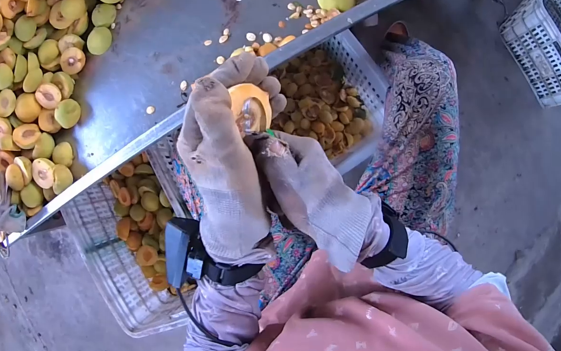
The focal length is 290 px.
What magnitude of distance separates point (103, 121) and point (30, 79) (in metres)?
0.195

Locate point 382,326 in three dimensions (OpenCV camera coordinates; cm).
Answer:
(10.7, 15.2, 25.4)

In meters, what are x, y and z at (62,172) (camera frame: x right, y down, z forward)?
(-0.413, 0.006, 0.445)

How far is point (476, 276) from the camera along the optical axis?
10.29 inches

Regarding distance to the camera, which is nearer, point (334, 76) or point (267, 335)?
point (267, 335)

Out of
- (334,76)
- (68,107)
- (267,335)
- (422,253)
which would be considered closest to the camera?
(422,253)

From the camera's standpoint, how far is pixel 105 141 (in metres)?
0.471

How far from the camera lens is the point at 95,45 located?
1.469 ft

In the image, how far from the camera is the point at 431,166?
38.9 centimetres

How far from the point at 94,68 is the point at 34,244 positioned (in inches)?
37.48

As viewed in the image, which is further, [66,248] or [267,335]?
[66,248]

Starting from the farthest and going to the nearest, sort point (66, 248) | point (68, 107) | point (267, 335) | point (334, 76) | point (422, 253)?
point (66, 248), point (334, 76), point (68, 107), point (267, 335), point (422, 253)

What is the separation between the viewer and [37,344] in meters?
0.904

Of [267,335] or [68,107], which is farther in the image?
[68,107]

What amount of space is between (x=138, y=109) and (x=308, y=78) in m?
0.451

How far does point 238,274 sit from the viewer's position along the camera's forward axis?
10.59 inches

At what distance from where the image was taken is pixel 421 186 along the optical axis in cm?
40.2

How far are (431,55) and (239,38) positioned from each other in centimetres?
31.0

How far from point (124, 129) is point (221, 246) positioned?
35.3cm

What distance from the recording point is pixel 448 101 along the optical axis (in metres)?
0.363

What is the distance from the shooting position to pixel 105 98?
466mm

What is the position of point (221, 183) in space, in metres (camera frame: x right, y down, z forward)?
(-0.045, 0.006, 0.220)

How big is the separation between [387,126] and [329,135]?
301mm
